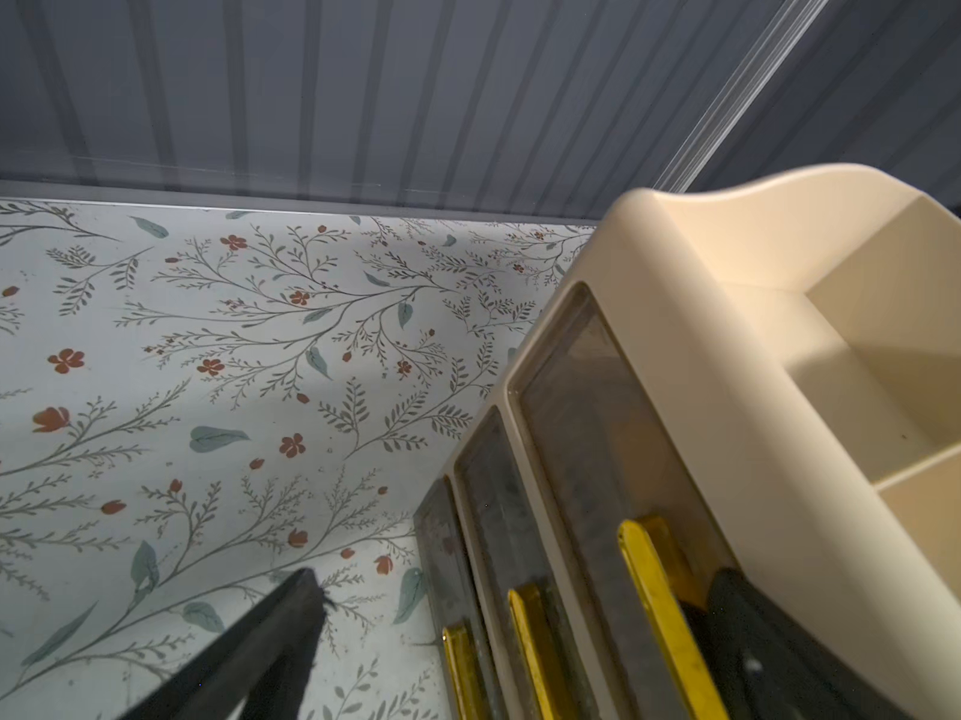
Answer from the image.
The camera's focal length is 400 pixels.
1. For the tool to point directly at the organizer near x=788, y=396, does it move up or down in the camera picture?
Up.
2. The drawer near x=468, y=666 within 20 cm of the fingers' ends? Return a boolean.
True
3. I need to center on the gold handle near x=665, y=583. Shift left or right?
Right.
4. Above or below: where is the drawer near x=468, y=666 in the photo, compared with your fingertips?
Below.
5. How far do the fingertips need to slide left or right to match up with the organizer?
Right by 5.4 cm.
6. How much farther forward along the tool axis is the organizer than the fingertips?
Roughly 0.6 cm.
